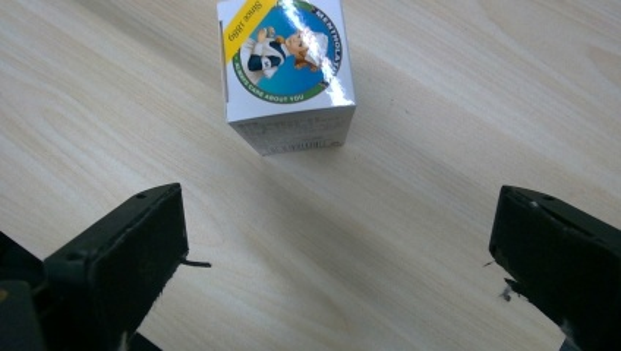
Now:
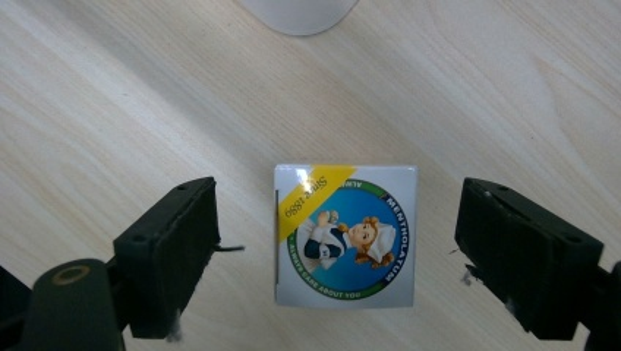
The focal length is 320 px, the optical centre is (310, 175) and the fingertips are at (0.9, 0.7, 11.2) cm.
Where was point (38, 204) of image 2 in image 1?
[18, 148]
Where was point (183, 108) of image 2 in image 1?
[152, 45]
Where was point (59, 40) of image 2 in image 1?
[43, 5]
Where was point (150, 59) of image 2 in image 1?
[121, 9]
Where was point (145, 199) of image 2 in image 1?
[123, 132]
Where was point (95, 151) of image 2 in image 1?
[73, 92]
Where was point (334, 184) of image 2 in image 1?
[268, 5]
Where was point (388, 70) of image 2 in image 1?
out of view
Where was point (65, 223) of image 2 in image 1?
[44, 163]
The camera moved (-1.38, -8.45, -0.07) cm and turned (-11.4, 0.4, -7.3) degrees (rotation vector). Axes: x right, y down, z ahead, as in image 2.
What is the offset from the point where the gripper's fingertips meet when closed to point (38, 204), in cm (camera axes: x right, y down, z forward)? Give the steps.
In image 1: (18, 148)
Lens distortion: small
Corrected for the turn = (18, 148) rotated by (11.4, -0.4, 7.3) degrees = (9, 42)
Shift in y = 42 − 204 = -162 px
Pixels from centre = 42 − 175 = -133 px
Depth = (focal length × move down − pixels from centre × move ahead) ÷ shift = (320 × (-8.45) − (-133) × (-0.07)) ÷ (-162) = (-2704 − 9.31) ÷ (-162) = -2713.31 ÷ (-162) = 16.7 cm
Right of the camera = (x − centre x) × depth ÷ focal length = (38 − 310) × 16.7 ÷ 320 = -14.2 cm
Down from the camera = (y − centre y) × depth ÷ focal length = (204 − 175) × 16.7 ÷ 320 = 1.5 cm
Offset = (right, down, depth) − fingertips = (-14.2, 1.5, 16.7) − (0.9, 0.7, 11.2) = (-15.1, 0.8, 5.5) cm
If I closed now, would that point be between the fingertips? no
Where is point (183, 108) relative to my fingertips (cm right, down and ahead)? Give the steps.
In image 1: (152, 45)
Lens distortion: small
Corrected for the turn = (152, 45) rotated by (11.4, -0.4, 7.3) degrees = (155, -60)
Shift in y = -60 − 108 = -168 px
Pixels from centre = -60 − 175 = -235 px
Depth = (focal length × move down − pixels from centre × move ahead) ÷ shift = (320 × (-8.45) − (-235) × (-0.07)) ÷ (-168) = (-2704 − 16.45) ÷ (-168) = -2720.45 ÷ (-168) = 16.2 cm
Right of the camera = (x − centre x) × depth ÷ focal length = (183 − 310) × 16.2 ÷ 320 = -6.4 cm
Down from the camera = (y − centre y) × depth ÷ focal length = (108 − 175) × 16.2 ÷ 320 = -3.4 cm
Offset = (right, down, depth) − fingertips = (-6.4, -3.4, 16.2) − (0.9, 0.7, 11.2) = (-7.3, -4.1, 5.0) cm
If I closed now, would that point be between the fingertips? no
